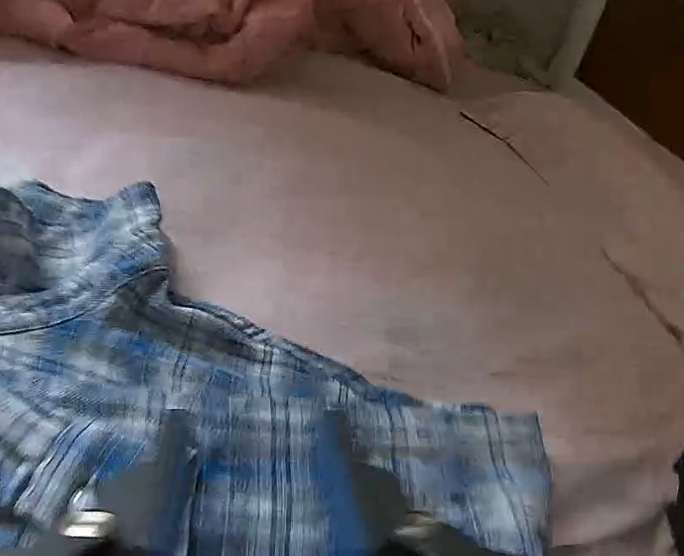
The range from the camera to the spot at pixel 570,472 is 0.274m.
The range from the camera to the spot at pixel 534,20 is 1.172m.
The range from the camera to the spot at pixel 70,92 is 0.429m.
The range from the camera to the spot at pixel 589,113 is 0.660m.
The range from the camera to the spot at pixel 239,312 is 0.290m.
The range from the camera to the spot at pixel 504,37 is 1.148m.
